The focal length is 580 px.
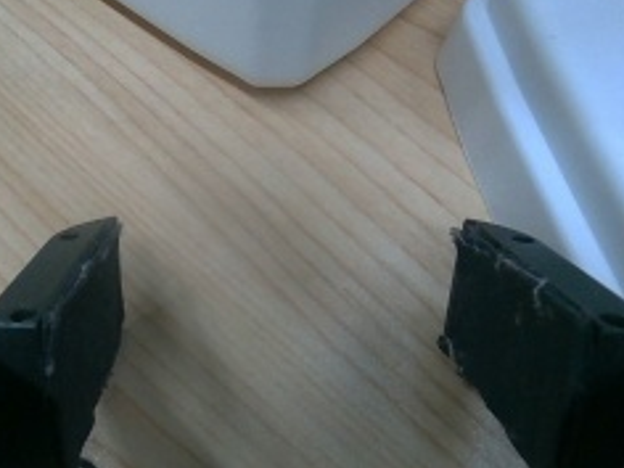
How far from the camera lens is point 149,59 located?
0.138 m

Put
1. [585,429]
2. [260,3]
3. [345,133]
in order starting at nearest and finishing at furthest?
[585,429]
[260,3]
[345,133]

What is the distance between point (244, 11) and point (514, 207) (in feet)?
0.213

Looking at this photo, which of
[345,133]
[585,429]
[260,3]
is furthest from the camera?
[345,133]

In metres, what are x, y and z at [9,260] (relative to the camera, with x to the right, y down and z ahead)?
(-0.060, 0.005, 0.107)

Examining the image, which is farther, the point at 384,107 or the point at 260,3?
the point at 384,107

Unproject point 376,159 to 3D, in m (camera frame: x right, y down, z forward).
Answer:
(0.014, -0.016, 0.131)

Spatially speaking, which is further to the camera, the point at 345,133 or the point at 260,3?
the point at 345,133

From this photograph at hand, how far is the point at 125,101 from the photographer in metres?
0.131

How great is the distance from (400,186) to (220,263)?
0.043 metres

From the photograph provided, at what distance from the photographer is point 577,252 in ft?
0.342

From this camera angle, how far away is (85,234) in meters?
0.083

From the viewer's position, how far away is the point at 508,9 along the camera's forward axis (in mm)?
122

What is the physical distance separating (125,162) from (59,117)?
21mm

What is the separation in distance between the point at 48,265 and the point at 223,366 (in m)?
0.041

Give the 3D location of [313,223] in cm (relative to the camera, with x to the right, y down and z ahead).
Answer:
(0.0, -0.2, 12.0)

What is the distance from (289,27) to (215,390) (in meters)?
0.071

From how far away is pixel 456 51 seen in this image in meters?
0.135

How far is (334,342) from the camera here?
4.25 inches

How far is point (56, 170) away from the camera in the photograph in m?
0.119

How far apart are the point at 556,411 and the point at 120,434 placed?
0.066 meters

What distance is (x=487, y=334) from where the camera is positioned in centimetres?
8.6

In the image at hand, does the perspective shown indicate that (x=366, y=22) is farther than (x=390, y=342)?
Yes
